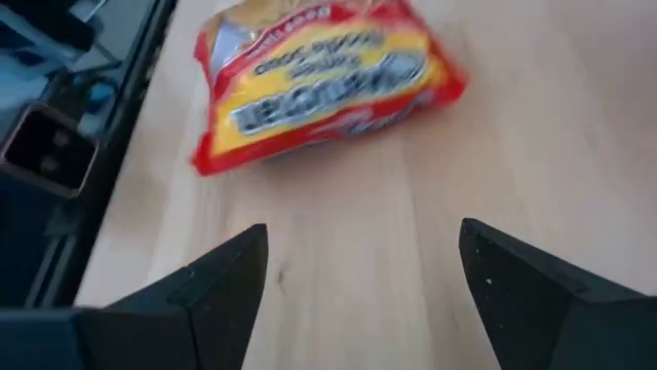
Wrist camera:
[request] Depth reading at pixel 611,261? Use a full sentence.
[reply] The distance from the camera to pixel 611,261 comes out to 4.8 inches.
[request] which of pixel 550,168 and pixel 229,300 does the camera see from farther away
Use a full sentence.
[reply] Measured from the camera, the farther of pixel 550,168 and pixel 229,300 is pixel 550,168.
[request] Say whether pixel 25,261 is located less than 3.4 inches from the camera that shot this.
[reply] no
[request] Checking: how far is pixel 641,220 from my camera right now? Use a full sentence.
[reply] In this image, the depth of pixel 641,220 is roughly 5.0 inches.
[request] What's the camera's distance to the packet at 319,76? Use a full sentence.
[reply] From where the picture was taken, the packet at 319,76 is about 6.2 inches away.
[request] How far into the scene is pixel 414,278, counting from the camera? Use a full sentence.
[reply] The camera is separated from pixel 414,278 by 5.5 inches.
